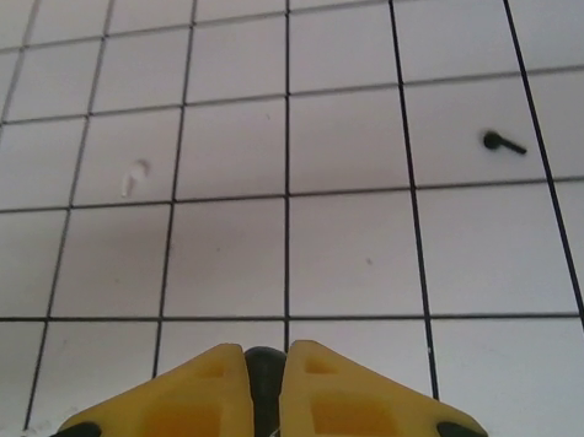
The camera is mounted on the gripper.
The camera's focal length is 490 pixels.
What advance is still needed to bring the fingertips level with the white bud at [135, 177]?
33.2 centimeters
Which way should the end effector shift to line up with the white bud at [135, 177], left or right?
left
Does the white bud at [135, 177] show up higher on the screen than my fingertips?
yes
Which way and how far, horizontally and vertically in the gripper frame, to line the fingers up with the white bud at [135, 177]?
11.1 centimeters to the left and 11.0 centimeters down
